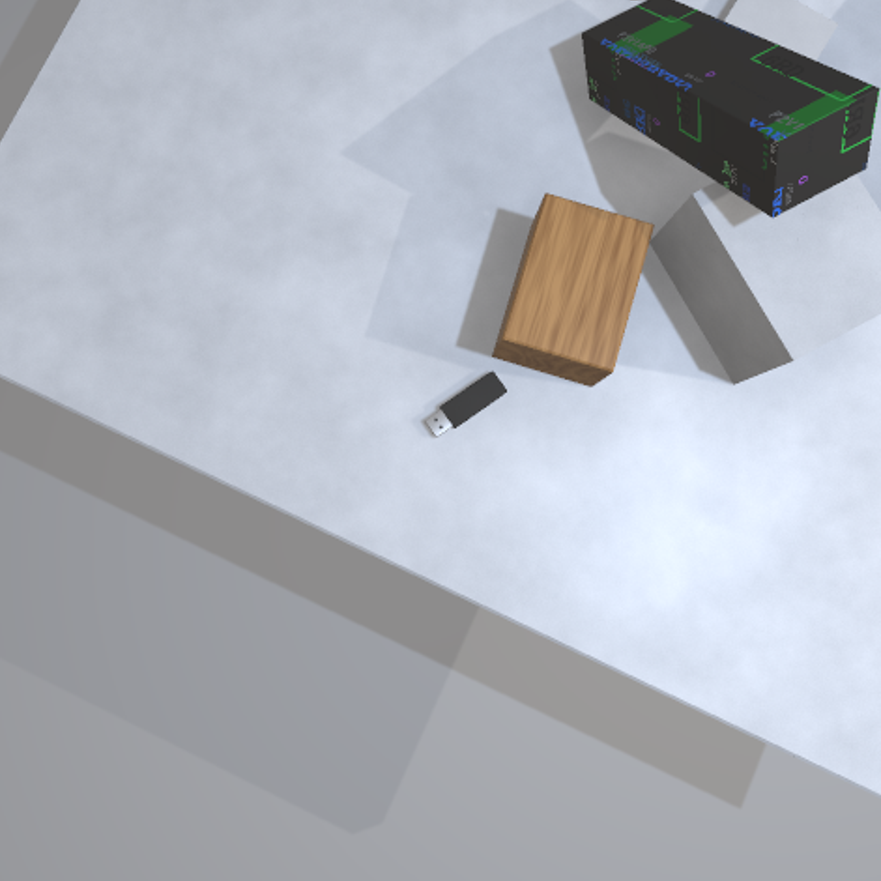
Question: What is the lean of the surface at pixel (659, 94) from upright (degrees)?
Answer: about 0°

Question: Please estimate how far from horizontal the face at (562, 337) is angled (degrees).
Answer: about 0°

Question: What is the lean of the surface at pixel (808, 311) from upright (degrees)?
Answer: about 90°

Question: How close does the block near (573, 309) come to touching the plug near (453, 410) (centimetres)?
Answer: about 1 cm

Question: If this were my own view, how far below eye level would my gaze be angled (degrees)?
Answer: about 84°

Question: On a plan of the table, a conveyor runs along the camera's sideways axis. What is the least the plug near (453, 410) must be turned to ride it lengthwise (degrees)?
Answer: about 35°

